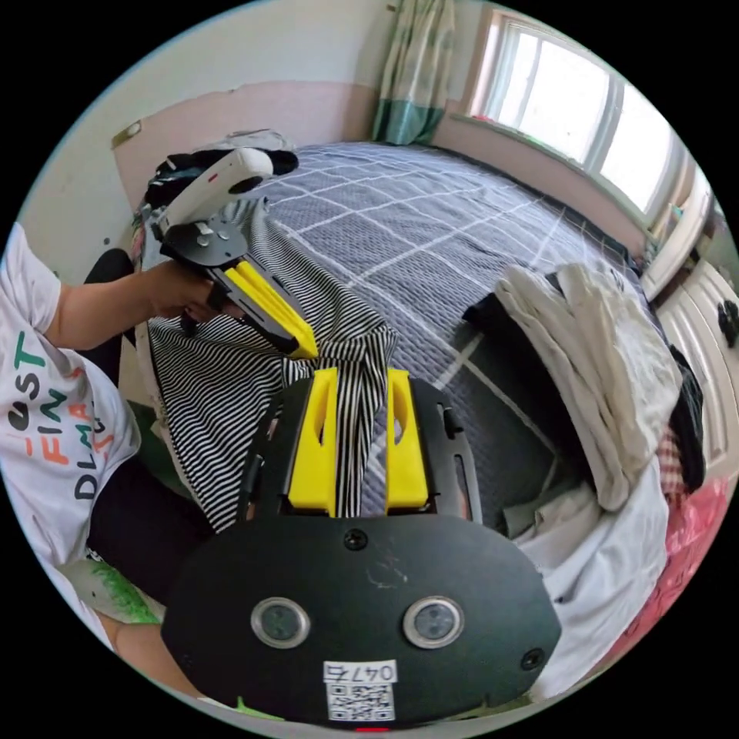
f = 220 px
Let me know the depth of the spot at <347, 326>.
Approximately 0.225m.
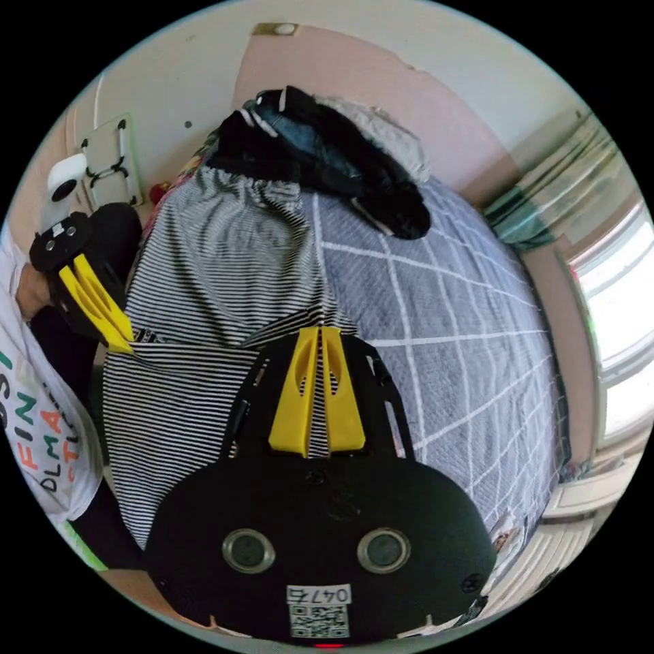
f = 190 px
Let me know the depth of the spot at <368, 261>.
Approximately 0.325m.
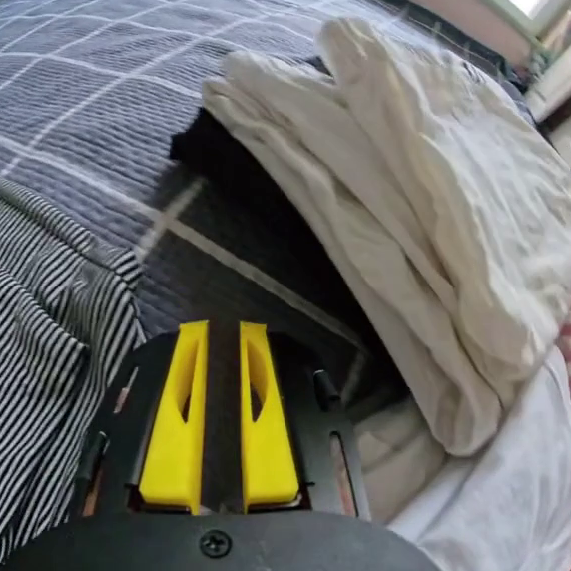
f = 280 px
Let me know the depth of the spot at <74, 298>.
Approximately 0.143m.
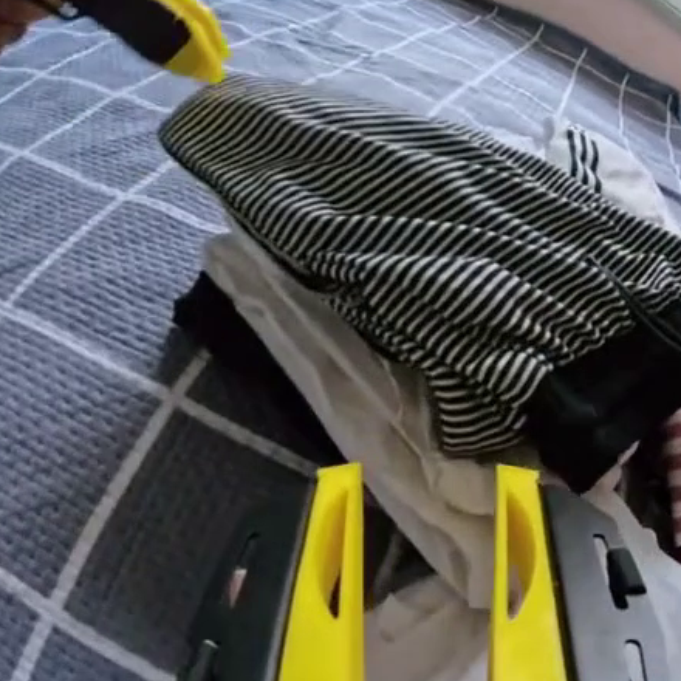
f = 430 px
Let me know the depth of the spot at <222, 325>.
Approximately 0.287m.
